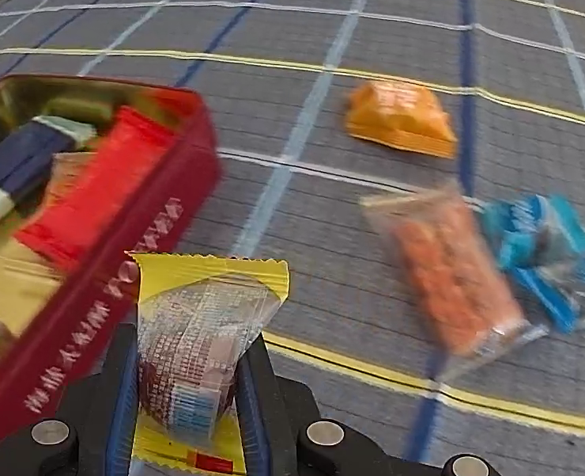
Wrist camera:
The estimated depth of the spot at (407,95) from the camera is 10.4 in.
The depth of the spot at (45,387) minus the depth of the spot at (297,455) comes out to 3.5 in.
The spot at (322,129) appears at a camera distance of 11.9 in.
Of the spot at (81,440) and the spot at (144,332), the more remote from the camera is the spot at (144,332).
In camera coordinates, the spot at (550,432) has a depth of 6.8 in.
